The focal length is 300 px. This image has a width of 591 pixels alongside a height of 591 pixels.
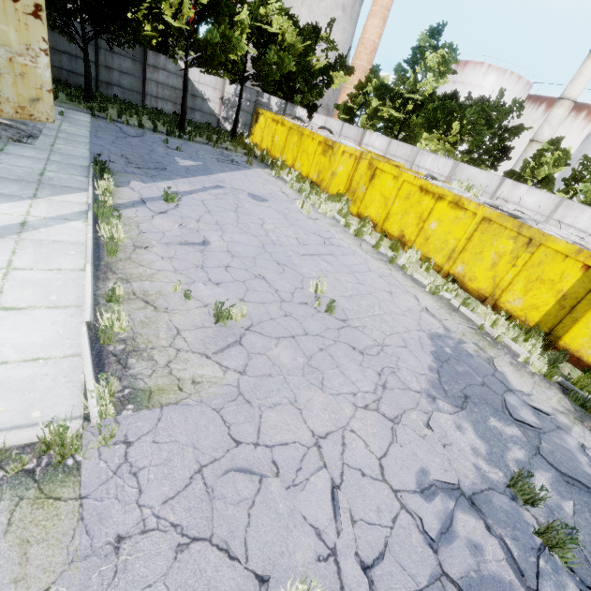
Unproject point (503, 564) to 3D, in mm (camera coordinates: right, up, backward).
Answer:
(2209, -2857, -3192)

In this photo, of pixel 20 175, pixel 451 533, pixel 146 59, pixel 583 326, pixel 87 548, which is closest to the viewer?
pixel 87 548

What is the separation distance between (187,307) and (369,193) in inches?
436

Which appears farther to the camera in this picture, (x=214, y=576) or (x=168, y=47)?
(x=168, y=47)

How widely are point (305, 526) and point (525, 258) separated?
9.30 m

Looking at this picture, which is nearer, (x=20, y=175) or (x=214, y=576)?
(x=214, y=576)

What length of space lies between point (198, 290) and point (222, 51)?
17.9 m

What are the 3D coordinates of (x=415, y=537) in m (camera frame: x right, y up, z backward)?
(1.27, -2.56, -3.18)

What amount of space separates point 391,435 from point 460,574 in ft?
4.88

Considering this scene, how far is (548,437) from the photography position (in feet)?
17.1

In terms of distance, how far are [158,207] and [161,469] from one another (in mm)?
7013

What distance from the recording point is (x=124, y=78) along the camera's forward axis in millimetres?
21369

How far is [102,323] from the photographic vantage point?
4142mm

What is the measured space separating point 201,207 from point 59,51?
20.5 meters

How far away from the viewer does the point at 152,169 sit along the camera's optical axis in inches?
425

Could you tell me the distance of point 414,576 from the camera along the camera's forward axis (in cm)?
285

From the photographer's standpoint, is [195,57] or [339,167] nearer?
[339,167]

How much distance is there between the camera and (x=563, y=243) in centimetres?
796

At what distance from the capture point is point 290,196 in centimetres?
1376

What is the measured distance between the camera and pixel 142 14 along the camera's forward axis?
47.8 feet

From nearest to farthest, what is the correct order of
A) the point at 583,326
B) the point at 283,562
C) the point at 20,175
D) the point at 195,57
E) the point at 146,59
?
the point at 283,562 → the point at 20,175 → the point at 583,326 → the point at 195,57 → the point at 146,59

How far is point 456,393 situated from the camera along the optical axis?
545 cm

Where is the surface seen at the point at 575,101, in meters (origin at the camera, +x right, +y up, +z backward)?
(33.07, 22.90, -35.61)
